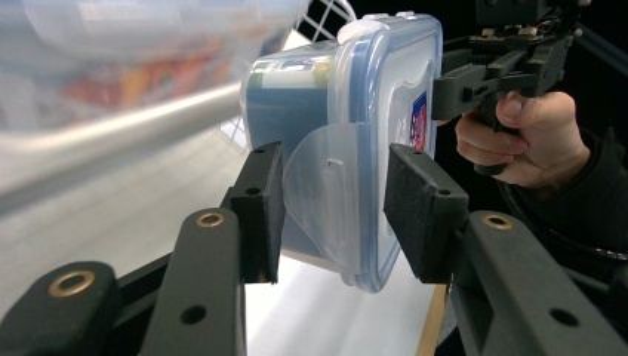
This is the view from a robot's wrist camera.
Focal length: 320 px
> The lid seen at [396, 97] — depth, in centimeters? Leave out the unit.
13.2
> need distance point [40, 57] to the lid seen at [396, 97]
Report lengths in centimeters. Leave out the unit.
12.6
> Would you say point [40, 57] or point [222, 220] is farther from the camera?
point [40, 57]
> What's the range from the camera to point [215, 95], in centimeters? Leave out the unit.
19.6
> Which sits closer to the camera, point [535, 143] or point [517, 325], in this frame?
point [517, 325]
> Distance, point [360, 149] to point [517, 325], in centimeters? Leave out the unit.
7.1
> distance camera point [360, 205]
Report lengths in centimeters. Leave out the unit.
11.8
